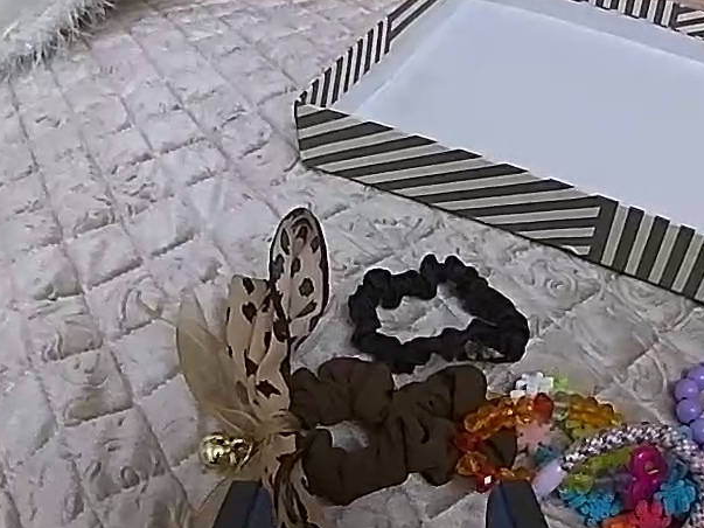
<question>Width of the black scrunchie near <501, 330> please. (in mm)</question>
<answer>62mm</answer>
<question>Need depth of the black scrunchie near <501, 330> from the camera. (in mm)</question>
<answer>271mm</answer>
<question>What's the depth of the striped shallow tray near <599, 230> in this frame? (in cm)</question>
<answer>28.8cm</answer>
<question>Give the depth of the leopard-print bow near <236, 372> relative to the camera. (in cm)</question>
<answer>24.0cm</answer>
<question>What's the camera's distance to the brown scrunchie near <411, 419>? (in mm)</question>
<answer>226mm</answer>
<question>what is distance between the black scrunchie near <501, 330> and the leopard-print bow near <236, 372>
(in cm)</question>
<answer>10.1cm</answer>
